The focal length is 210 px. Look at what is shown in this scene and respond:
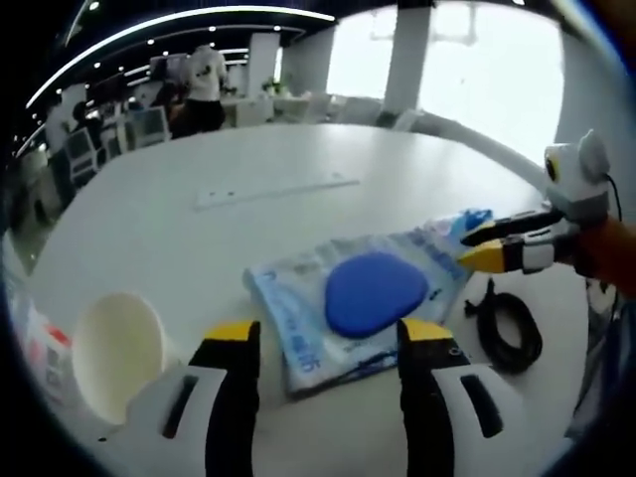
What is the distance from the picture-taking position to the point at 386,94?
2501 mm

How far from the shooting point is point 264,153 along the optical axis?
47.1 centimetres

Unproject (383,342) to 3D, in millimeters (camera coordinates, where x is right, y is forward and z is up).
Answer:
(45, 146, -86)

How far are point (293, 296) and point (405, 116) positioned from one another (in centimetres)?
127.7

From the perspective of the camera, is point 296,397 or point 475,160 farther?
point 475,160

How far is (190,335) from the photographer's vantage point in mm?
130

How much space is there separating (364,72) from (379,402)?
3912mm

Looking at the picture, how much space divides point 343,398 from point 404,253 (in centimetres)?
16.6

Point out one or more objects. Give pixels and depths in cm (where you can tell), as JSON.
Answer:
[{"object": "white table", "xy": [199, 230], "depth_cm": 23.1}, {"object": "white paper cup", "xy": [117, 353]}, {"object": "clear plastic packet", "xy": [298, 326]}, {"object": "black cable", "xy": [509, 328]}]

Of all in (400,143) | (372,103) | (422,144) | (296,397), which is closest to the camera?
(296,397)

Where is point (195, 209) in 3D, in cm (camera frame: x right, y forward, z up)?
(-19.1, 26.4, 3.4)

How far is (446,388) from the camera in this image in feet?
0.158

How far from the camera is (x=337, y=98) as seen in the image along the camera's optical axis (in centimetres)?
232.2

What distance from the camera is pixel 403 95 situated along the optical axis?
7.441 feet

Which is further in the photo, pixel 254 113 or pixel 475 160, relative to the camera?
pixel 254 113

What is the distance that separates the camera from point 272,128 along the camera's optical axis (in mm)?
722

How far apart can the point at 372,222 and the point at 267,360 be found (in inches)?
8.57

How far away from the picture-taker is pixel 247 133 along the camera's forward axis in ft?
2.118
